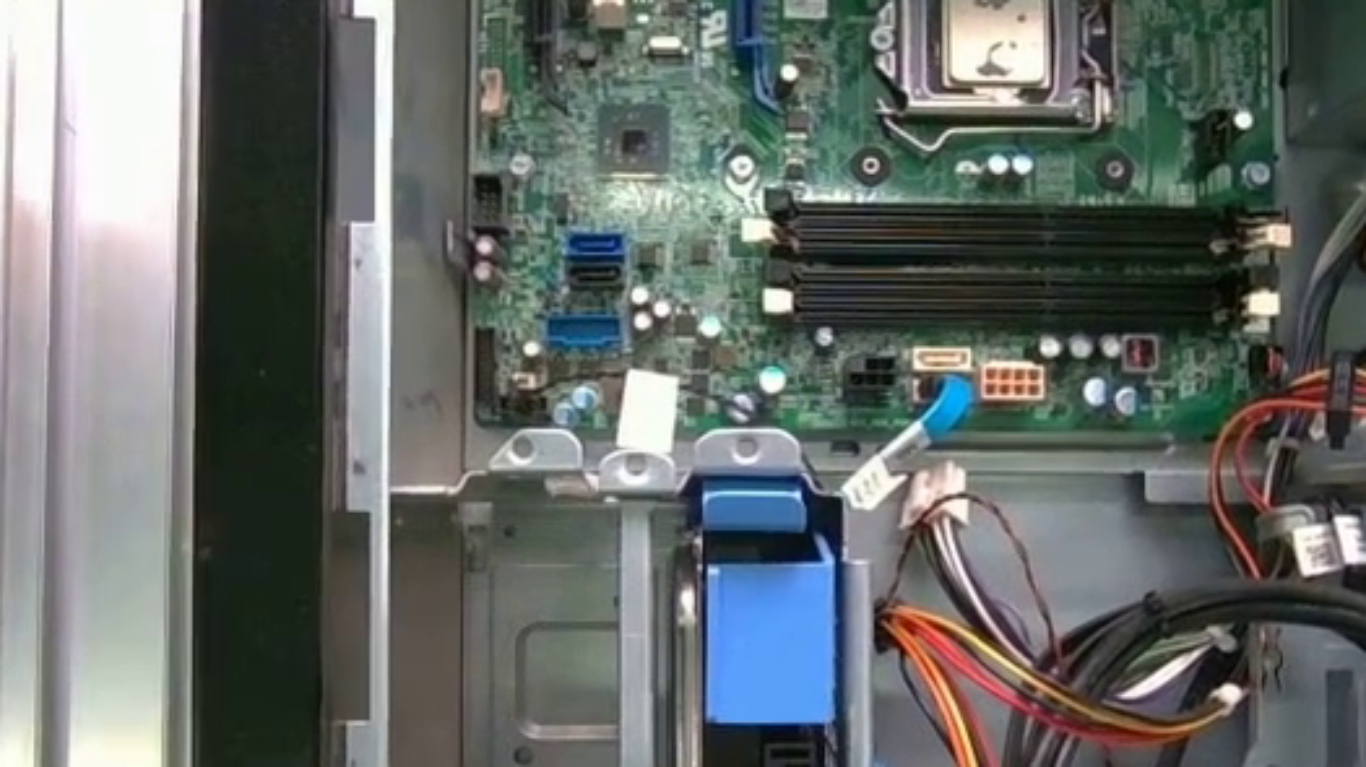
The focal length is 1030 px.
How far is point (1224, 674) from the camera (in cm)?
28.4
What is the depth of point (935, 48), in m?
0.314
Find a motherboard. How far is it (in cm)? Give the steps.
Position in the image: (846, 126)
Edge pixels: (477, 143), (1273, 143)
Size in pixels = 1273 - 477 = 796 px
Physical size ≈ 24.7 cm
Depth = focal length * physical size / size in pixels = 1030 * 24.7 / 796 = 32.0 cm
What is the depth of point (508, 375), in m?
0.310
